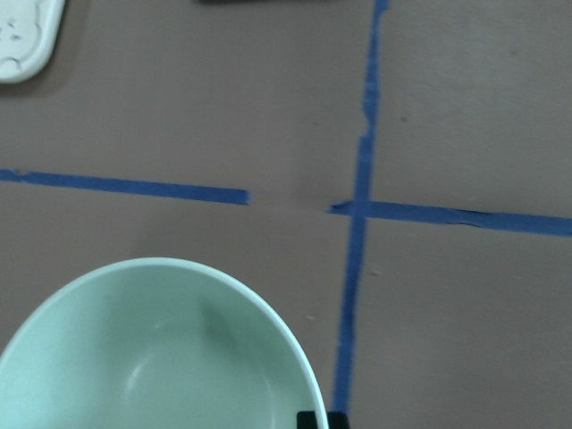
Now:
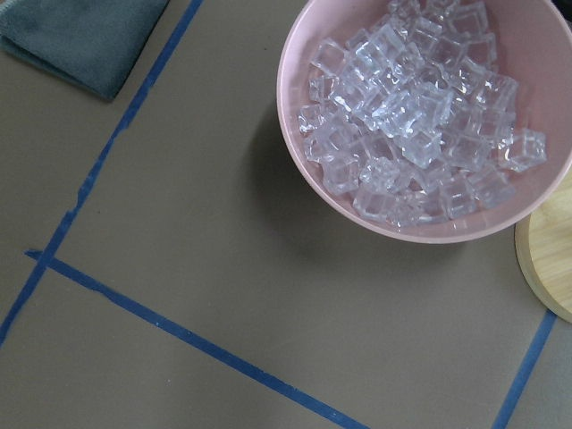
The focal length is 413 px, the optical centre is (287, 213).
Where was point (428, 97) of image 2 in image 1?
out of view
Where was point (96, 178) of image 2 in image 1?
[378, 81]
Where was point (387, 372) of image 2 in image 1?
out of view
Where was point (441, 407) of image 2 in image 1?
out of view
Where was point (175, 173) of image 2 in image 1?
[484, 26]
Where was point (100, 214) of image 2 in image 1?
[407, 121]
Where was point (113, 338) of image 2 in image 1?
[517, 275]
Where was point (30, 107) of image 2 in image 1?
[256, 45]
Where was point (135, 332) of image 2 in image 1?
[546, 253]
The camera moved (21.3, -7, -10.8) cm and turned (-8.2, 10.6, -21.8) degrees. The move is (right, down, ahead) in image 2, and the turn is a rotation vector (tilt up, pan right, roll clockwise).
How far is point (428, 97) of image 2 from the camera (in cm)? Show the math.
Match in image 1: out of view, so can't triangulate
Depth by eye ~ 29.6 cm
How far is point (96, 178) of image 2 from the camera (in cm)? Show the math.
Match in image 1: (378, 81)
Lens distortion: small
Without the rotation = (378, 81) rotated by (8.2, -10.6, 21.8) degrees = (359, 50)
Disparity in x = 359 - 96 = 263 px
Pixels from centre = 359 - 287 = 72 px
Depth = (focal length * move right - pixels from centre * move ahead) / disparity = (413 * 21.3 - 72 * (-10.8)) / 263 = (8796.9 - (-777.6)) / 263 = 9574.5 / 263 = 36.4 cm
